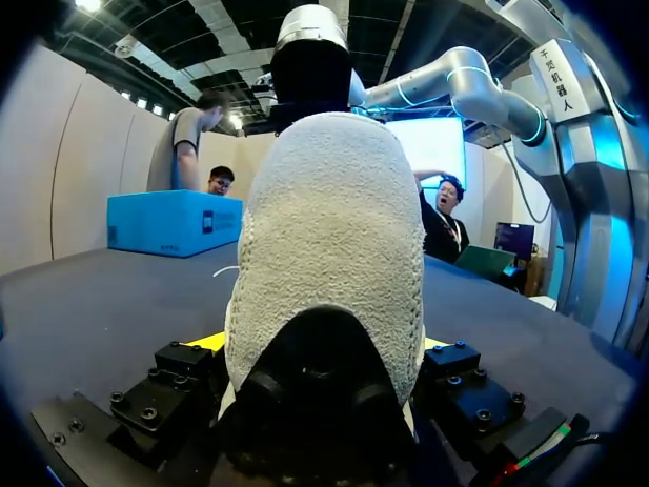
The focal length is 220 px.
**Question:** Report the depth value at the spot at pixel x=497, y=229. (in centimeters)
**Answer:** 206.5 cm

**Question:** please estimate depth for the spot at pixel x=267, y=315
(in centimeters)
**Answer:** 6.0 cm

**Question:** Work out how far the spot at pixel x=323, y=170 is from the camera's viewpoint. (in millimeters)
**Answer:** 70 mm

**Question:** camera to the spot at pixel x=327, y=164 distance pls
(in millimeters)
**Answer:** 71 mm

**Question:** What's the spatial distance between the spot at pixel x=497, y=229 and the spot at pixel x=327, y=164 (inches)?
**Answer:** 113.0 in

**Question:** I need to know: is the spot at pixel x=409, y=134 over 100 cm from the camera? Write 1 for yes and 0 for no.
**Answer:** 1

